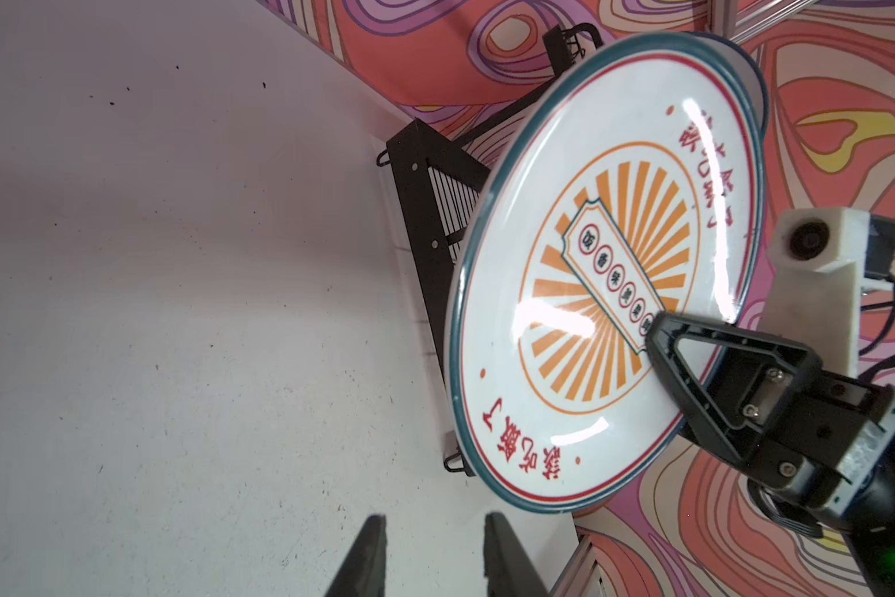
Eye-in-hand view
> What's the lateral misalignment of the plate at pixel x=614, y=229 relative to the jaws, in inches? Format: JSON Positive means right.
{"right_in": 2.7}
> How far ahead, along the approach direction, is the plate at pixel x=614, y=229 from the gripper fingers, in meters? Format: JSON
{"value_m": 0.084}
